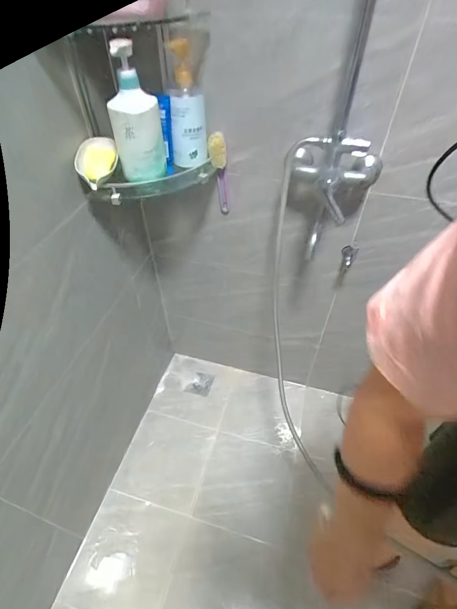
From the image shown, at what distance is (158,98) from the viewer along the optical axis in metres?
0.618

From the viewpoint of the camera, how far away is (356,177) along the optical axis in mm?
690

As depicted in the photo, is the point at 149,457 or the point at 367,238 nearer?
the point at 367,238

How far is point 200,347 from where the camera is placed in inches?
56.76

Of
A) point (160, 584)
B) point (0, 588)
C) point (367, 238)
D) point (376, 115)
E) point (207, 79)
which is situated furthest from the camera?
point (0, 588)

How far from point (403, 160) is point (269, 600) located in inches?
48.76

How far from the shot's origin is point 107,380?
1.415 meters

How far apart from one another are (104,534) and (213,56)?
132.6 centimetres

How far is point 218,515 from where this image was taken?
3.668 feet

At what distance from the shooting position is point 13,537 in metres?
1.260

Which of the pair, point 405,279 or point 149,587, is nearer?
point 405,279

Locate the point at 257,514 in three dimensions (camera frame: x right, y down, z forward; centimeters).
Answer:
(9.9, 70.9, 112.3)

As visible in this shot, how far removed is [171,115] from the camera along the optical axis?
658mm

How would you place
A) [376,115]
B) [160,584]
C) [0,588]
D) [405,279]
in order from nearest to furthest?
[405,279], [376,115], [160,584], [0,588]

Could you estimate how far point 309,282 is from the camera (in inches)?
39.92

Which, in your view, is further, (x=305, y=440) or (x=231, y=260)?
(x=305, y=440)

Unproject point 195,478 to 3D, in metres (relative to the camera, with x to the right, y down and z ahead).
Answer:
(-0.123, 0.640, 1.224)

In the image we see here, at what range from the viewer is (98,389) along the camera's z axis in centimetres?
141.3

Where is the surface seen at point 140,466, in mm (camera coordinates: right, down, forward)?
(-327, 604, 1237)

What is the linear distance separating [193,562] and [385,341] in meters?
1.086

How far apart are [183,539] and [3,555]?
0.714 m

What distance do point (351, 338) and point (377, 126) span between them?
2.295 ft

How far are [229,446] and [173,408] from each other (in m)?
0.291
